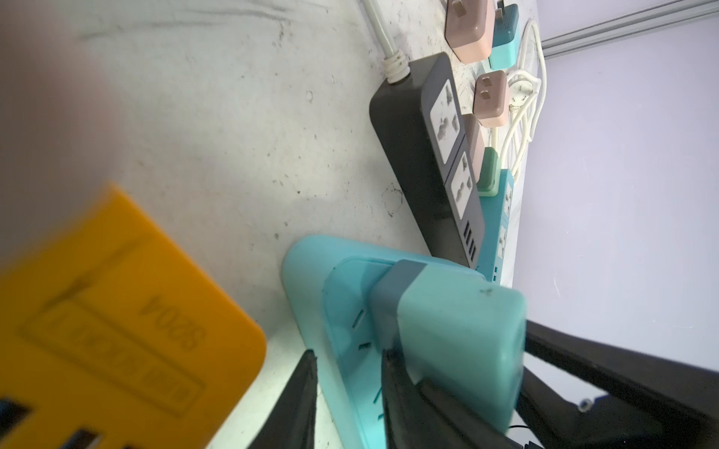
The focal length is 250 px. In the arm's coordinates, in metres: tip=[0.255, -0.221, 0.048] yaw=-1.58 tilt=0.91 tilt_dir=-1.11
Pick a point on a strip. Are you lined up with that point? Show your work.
Strip: pixel (341, 296)
Spot straight below the gripper: (344, 362)
Gap right in the image ≈ -0.002 m
Gap up in the image ≈ 0.025 m
Image right, in the arm's axes = (cos(yaw), sin(yaw)) = (cos(-1.58), sin(-1.58)) = (-0.009, -1.000)
Image up, in the arm's axes = (-sin(yaw), cos(yaw)) = (1.000, -0.009)
Move = gap right × image right + gap up × image up = -0.002 × (-0.009, -1.000) + 0.025 × (1.000, -0.009) = (0.025, 0.002) m
Target = tip + move = (0.255, -0.221) + (0.025, 0.002) = (0.280, -0.219) m
Distance to move = √(0.025² + 0.002²) = 0.025 m
Lined up (within 0.02 m)? 0.025 ≥ 0.02, so no
